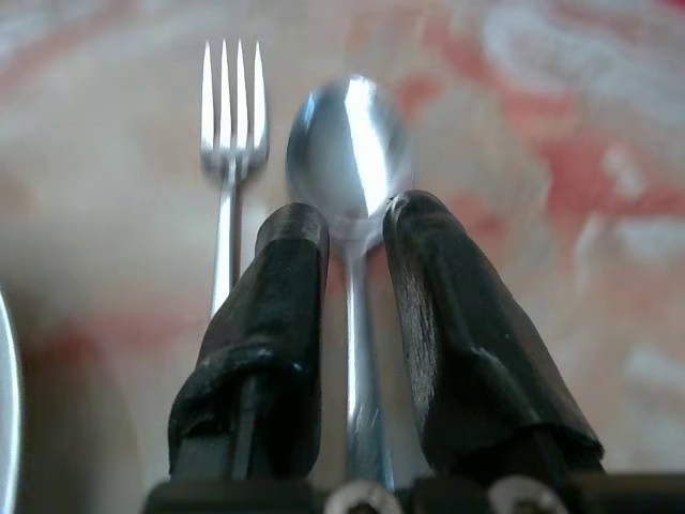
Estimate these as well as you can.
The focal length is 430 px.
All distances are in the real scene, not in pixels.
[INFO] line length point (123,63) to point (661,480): 0.195 meters
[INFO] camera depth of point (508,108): 0.168 meters
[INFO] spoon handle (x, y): (361,322)
